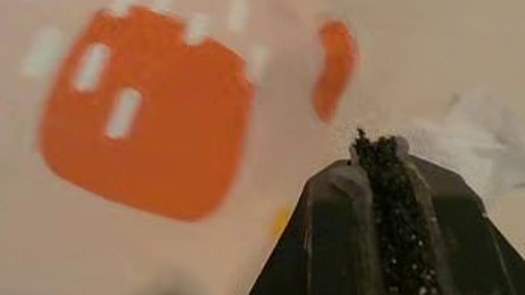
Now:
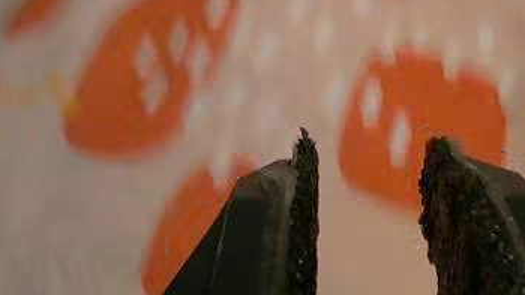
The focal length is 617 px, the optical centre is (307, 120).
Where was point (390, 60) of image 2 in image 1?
[121, 20]
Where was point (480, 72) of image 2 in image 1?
[229, 47]
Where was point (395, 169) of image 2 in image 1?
[113, 151]
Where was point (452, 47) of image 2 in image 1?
[199, 14]
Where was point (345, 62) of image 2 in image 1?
[62, 12]
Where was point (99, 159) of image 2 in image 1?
out of view
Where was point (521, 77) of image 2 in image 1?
[272, 57]
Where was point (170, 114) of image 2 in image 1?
out of view
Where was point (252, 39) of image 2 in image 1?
out of view
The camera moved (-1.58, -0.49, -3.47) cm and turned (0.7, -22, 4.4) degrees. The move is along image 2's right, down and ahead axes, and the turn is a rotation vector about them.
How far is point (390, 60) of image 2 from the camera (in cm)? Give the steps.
In image 1: (121, 20)
Lens distortion: small
With the camera's turn undone = (121, 20) rotated by (-0.7, 22, -4.4) degrees = (357, 37)
Disparity in x = 357 - 390 = -33 px
Pixels from centre = 357 - 307 = 50 px
Depth = (focal length · move right - pixels from centre · move ahead) / disparity = (617 · (-1.58) - 50 · (-3.47)) / (-33) = (-974.86 - (-173.5)) / (-33) = -801.36 / (-33) = 24.3 cm
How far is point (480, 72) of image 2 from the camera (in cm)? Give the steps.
In image 1: (229, 47)
Lens distortion: small
With the camera's turn undone = (229, 47) rotated by (-0.7, 22, -4.4) degrees = (464, 50)
Disparity in y = 50 - 72 = -22 px
Pixels from centre = 50 - 120 = -70 px
Depth = (focal length · move down - pixels from centre · move ahead) / disparity = (617 · (-0.49) - (-70) · (-3.47)) / (-22) = (-302.33 - 242.9) / (-22) = -545.23 / (-22) = 24.8 cm
